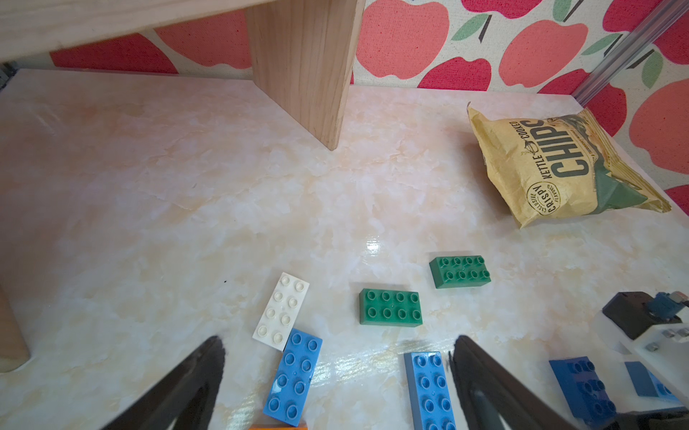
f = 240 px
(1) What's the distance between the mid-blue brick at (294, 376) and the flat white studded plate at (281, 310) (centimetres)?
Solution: Estimated: 5.4 cm.
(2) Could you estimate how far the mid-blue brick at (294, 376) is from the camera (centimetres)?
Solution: It's about 21.2 cm away.
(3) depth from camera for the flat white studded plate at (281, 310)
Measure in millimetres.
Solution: It's about 238 mm away.
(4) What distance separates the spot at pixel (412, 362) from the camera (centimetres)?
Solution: Approximately 23.6 cm.
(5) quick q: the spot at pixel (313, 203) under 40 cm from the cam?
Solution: Yep
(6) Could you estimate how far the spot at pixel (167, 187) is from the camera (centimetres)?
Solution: The depth is 30.8 cm.
